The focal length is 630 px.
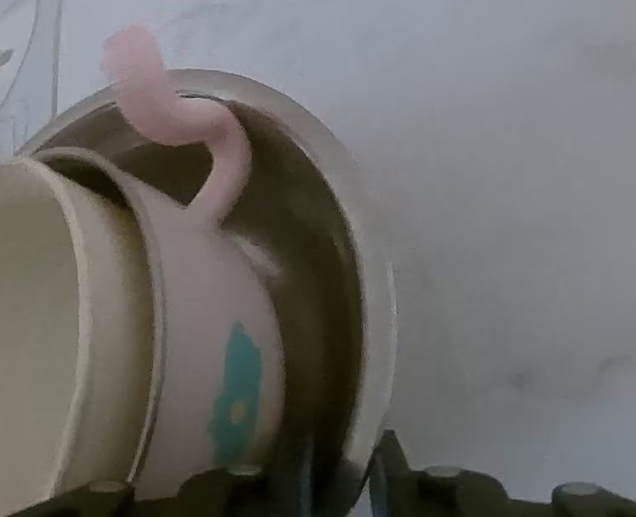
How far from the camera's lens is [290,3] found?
11.18 inches

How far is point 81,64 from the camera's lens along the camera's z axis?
32.8cm

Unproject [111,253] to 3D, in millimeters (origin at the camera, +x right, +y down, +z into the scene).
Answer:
(-42, -1, 125)

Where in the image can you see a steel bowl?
[345,245]

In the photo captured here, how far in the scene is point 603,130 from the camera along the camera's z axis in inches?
8.15

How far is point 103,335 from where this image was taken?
0.115m

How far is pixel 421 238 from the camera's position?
0.218 meters

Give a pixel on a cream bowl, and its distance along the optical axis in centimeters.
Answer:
(0, 345), 16.0 centimeters

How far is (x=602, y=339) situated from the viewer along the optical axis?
7.25 inches

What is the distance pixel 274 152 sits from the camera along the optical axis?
0.166 m

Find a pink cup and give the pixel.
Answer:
(220,329)

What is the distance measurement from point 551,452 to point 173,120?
146mm

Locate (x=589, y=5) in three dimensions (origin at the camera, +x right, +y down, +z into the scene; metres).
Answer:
(0.110, -0.106, 0.227)

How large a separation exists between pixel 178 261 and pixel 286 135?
0.048 meters

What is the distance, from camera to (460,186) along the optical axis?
0.220 meters

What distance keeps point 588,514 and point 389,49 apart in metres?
0.215

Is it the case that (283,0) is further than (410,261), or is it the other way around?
(283,0)

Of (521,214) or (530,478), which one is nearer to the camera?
(530,478)

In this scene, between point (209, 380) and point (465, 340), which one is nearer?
point (209, 380)
